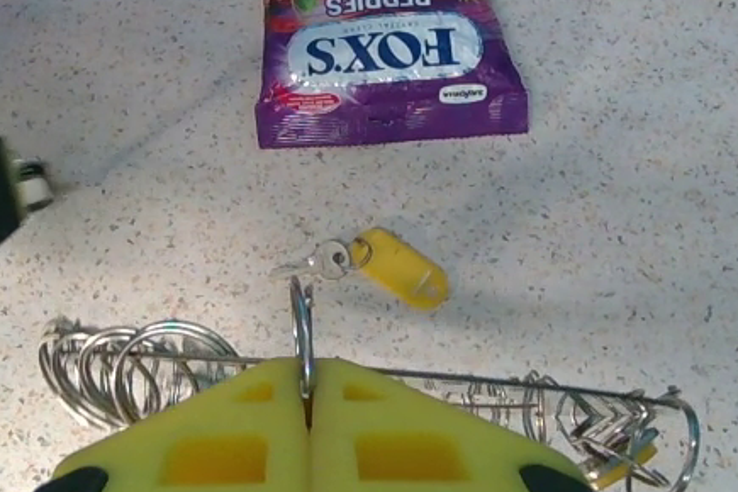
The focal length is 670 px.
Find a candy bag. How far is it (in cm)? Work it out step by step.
Location: (380, 14)
Endpoints: (264, 19), (493, 5)
Span in the image = sqrt((493 - 264)^2 + (19 - 5)^2) = 229 px
Real span ≈ 11.9 cm
Depth = focal length * real span / span in the image = 670 * 11.9 / 229 = 34.8 cm
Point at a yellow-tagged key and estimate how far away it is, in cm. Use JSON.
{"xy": [401, 267], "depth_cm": 31.2}
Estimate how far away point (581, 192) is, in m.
0.321
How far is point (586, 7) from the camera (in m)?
0.363
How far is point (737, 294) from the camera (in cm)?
29.5
